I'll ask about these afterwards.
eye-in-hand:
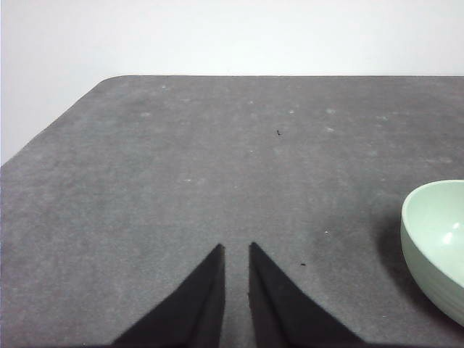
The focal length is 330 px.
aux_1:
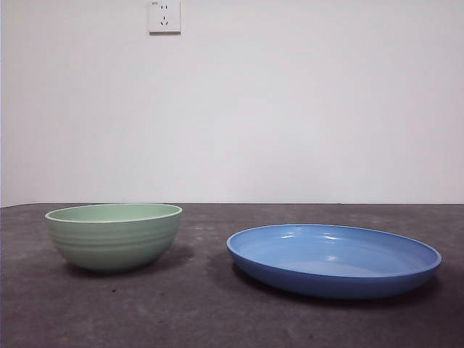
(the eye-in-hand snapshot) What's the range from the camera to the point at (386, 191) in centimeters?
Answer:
35.7 centimetres.
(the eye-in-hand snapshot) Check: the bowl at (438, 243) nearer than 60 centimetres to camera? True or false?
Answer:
True.
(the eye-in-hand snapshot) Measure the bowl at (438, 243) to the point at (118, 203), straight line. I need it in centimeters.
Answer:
29.3 centimetres.
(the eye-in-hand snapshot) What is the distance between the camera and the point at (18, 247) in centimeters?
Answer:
28.6 centimetres.
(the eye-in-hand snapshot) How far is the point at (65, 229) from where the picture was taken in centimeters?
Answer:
30.6 centimetres.
